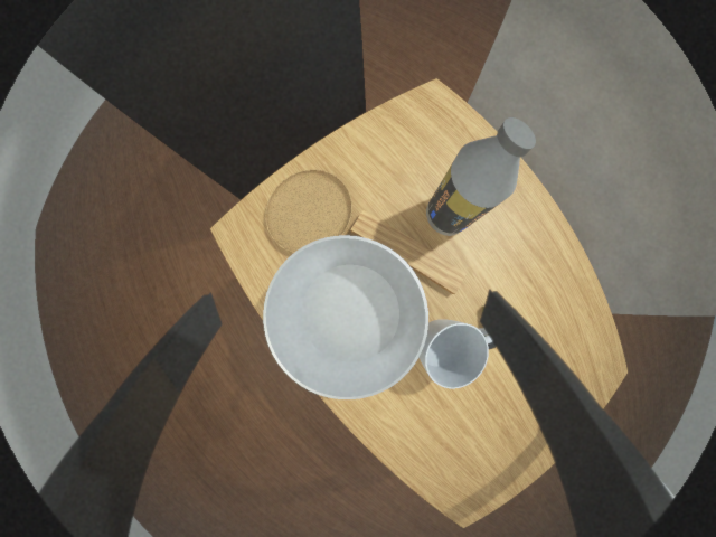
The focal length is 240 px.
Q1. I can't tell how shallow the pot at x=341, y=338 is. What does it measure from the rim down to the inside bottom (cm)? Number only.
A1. 8.0

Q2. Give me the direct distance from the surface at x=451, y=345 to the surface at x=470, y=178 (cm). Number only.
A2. 23.1

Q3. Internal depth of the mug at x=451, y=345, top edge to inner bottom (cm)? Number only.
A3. 7.6

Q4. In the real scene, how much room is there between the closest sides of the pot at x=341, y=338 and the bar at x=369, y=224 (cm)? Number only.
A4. 2.1

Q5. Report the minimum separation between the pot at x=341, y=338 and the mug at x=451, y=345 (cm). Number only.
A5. 0.6

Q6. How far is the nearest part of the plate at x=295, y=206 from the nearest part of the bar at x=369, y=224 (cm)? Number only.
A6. 0.6

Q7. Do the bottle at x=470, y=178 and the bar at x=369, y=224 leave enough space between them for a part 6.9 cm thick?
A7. no

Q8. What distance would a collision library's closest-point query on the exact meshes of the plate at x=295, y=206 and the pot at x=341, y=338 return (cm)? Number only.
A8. 1.7

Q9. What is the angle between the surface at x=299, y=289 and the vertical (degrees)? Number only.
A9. 24

